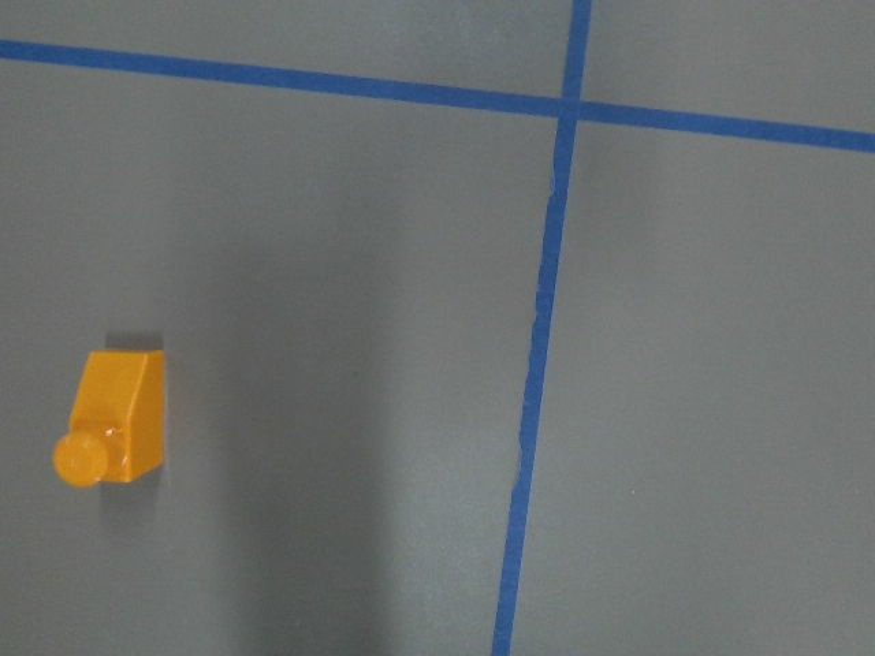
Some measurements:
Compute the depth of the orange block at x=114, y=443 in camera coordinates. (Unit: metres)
In this image, the depth of the orange block at x=114, y=443 is roughly 0.309 metres.

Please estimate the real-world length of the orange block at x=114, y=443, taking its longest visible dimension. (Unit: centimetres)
The true length of the orange block at x=114, y=443, not its pixel size, is 6.7 centimetres.

